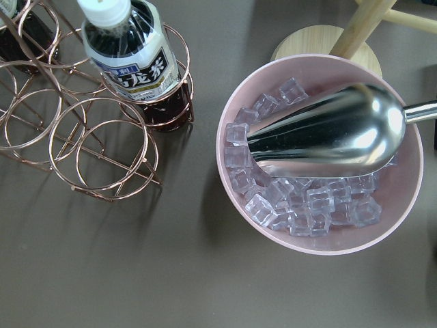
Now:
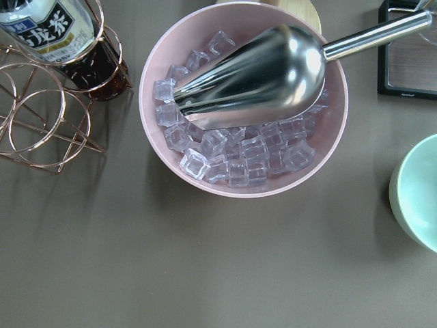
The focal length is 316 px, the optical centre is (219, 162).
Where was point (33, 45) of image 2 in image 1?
[127, 86]
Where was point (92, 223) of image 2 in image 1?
[143, 254]
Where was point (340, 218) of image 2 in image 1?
[392, 273]
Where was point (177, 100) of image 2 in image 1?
[251, 146]
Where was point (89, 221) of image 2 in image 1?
[140, 253]
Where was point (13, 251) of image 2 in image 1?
[62, 277]
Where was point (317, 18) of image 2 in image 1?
[379, 70]
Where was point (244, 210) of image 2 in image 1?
[296, 256]
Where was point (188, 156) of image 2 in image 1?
[255, 202]
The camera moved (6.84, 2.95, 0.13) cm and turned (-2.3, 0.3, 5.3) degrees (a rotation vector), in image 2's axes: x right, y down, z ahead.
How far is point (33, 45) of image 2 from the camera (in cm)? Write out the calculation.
Match in image 1: (127, 86)
Lens distortion: small
Corrected for the turn = (127, 86) rotated by (2.3, -0.3, -5.3) degrees = (117, 81)
Shift in x = 117 - 33 = 84 px
Pixels from centre = 117 - 219 = -102 px
Depth = (focal length · move right - pixels from centre · move ahead) / shift = (316 · 6.84 - (-102) · 0.13) / 84 = (2161.44 - (-13.26)) / 84 = 2174.7 / 84 = 25.9 cm
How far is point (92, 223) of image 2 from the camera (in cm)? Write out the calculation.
Match in image 1: (143, 254)
Lens distortion: small
Corrected for the turn = (143, 254) rotated by (2.3, -0.3, -5.3) degrees = (150, 247)
Shift in x = 150 - 92 = 58 px
Pixels from centre = 150 - 219 = -69 px
Depth = (focal length · move right - pixels from centre · move ahead) / shift = (316 · 6.84 - (-69) · 0.13) / 58 = (2161.44 - (-8.97)) / 58 = 2170.41 / 58 = 37.4 cm
